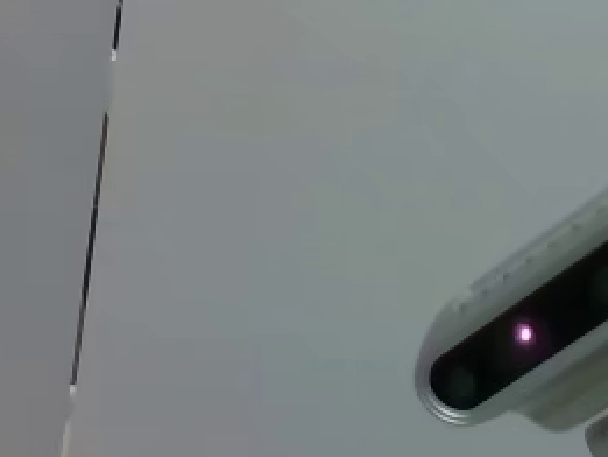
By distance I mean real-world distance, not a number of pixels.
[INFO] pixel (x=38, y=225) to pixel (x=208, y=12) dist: 17.7 centimetres
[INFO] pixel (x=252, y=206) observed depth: 85.0 centimetres
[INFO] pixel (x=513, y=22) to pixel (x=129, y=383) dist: 31.2 centimetres
